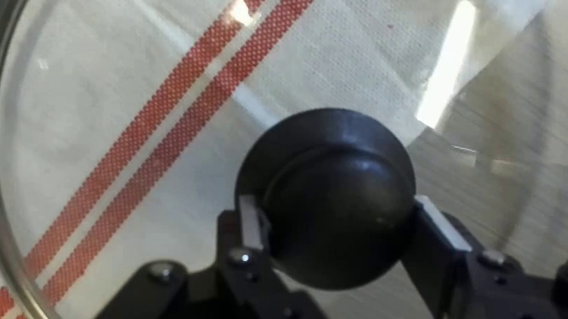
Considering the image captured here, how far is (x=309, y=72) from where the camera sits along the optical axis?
0.21m

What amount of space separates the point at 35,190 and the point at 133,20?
8.4cm

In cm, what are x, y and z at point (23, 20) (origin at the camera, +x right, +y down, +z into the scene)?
(-10.1, -5.4, 19.3)

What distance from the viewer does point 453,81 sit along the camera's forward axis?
8.66 inches

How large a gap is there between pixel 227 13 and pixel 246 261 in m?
0.11

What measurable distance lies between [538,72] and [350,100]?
0.08m

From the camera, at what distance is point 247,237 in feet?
0.45

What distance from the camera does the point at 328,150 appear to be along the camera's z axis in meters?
0.16

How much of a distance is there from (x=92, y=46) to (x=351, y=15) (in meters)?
0.10

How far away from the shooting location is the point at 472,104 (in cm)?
22.4

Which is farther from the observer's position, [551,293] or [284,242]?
[284,242]

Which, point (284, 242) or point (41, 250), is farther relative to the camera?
point (41, 250)

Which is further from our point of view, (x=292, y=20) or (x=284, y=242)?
(x=292, y=20)

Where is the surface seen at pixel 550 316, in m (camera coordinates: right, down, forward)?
(0.050, 0.030, 0.102)

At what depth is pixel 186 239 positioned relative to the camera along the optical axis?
0.23m

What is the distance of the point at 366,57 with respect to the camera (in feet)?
0.70

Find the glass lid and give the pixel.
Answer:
[306, 72]

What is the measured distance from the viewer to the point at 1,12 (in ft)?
0.58
